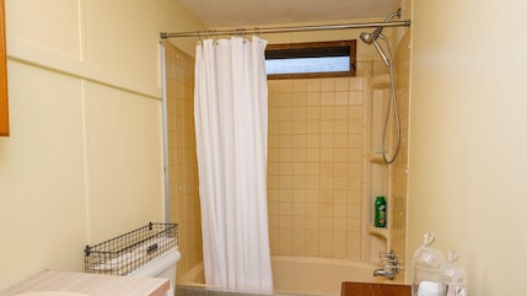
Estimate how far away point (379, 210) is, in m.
2.561
